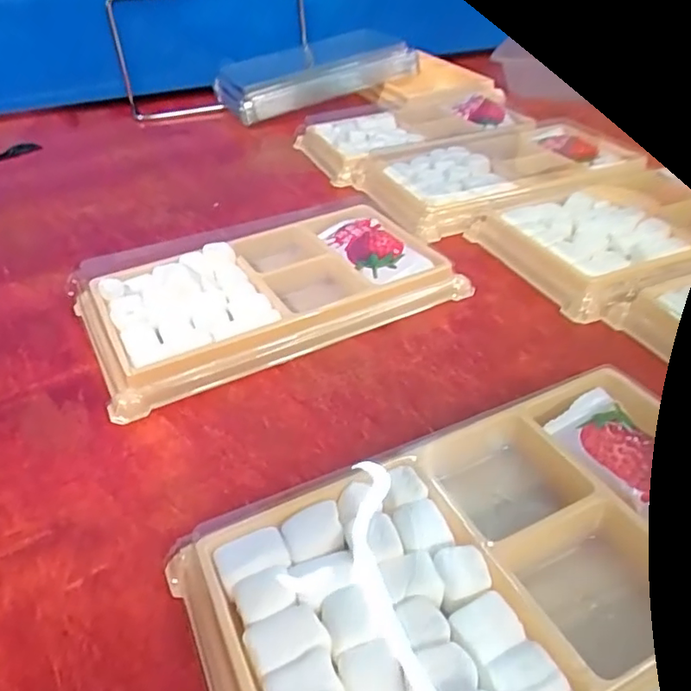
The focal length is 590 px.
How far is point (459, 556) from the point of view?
127 millimetres

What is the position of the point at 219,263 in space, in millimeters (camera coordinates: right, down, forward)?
(-51, -33, 237)

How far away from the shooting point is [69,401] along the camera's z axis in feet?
0.633

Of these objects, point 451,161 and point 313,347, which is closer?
point 313,347

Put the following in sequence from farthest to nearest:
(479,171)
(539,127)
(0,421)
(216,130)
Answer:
(216,130) → (539,127) → (479,171) → (0,421)

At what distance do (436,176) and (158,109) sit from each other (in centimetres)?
27.2

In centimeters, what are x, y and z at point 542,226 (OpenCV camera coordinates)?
(8.4, -5.1, 25.1)

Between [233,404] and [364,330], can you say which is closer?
[233,404]

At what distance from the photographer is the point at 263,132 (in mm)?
419

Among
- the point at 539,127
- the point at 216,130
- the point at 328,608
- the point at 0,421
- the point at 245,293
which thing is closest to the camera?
the point at 328,608

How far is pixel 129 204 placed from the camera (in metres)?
0.331

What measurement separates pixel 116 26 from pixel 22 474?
420 millimetres

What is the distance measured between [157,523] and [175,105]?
405mm

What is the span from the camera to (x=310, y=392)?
0.194 m

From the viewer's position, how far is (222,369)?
193 mm

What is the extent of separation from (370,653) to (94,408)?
4.81 inches

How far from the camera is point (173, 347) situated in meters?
0.200

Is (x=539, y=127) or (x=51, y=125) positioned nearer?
(x=539, y=127)

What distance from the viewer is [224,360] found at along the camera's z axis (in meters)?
0.193

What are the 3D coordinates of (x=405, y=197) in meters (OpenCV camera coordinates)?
(0.030, -0.073, 0.289)

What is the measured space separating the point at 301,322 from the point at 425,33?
1.474 feet

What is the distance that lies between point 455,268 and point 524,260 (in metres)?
0.033

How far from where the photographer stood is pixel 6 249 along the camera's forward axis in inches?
11.31
